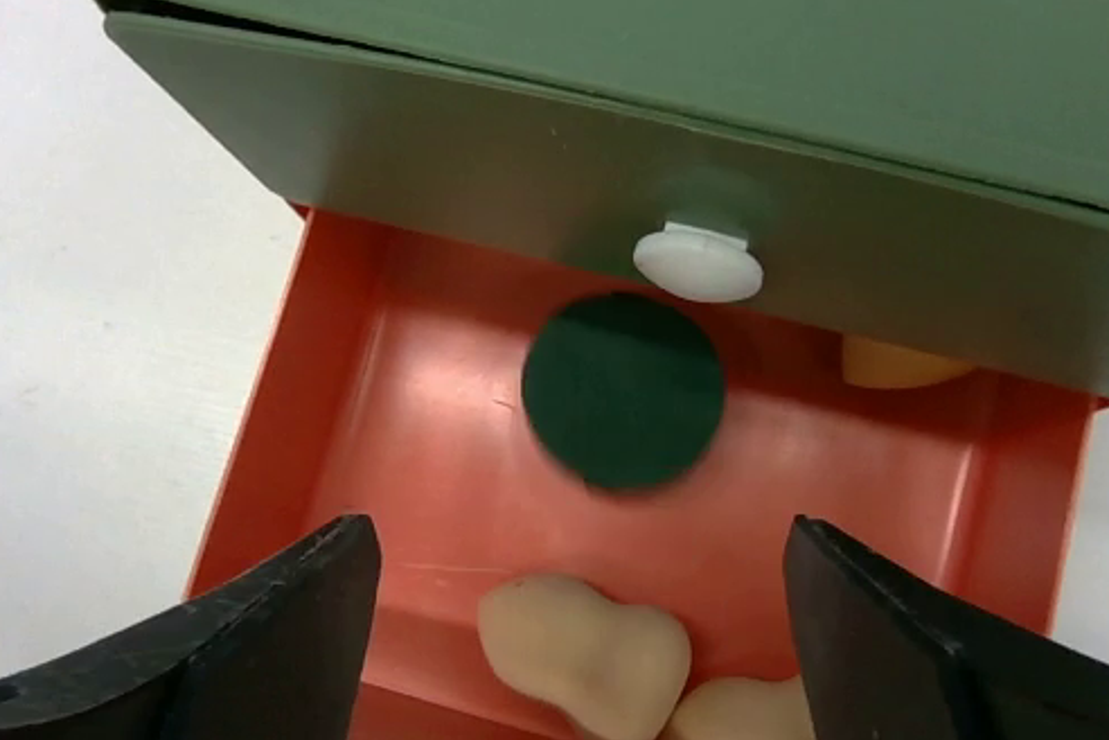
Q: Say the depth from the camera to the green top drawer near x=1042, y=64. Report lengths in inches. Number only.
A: 4.7
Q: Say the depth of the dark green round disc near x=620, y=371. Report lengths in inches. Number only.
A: 9.6
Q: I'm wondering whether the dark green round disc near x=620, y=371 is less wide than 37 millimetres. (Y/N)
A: N.
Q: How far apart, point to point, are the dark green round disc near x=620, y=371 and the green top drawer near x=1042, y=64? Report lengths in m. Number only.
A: 0.140
